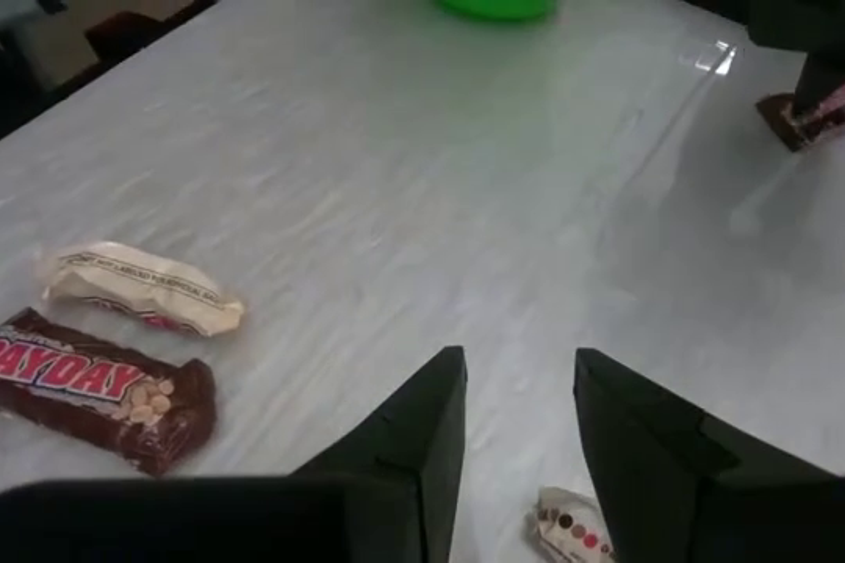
- If the maroon bar located at (85, 390) slid sideways at a constant speed, which way, right or left, would get it out of the photo sooner?
- Left.
- Someone sharing the camera's viewpoint is told to glance toward the small cream candy located at (571, 530). With 12 o'clock straight ahead, should they glance nearer 9 o'clock or 3 o'clock?
- 3 o'clock.
- From the camera's view, does putting your hand on the right side of the maroon bar located at (85, 390) and pushing move the maroon bar located at (85, 390) toward the small cream candy located at (571, 530)?
- No.
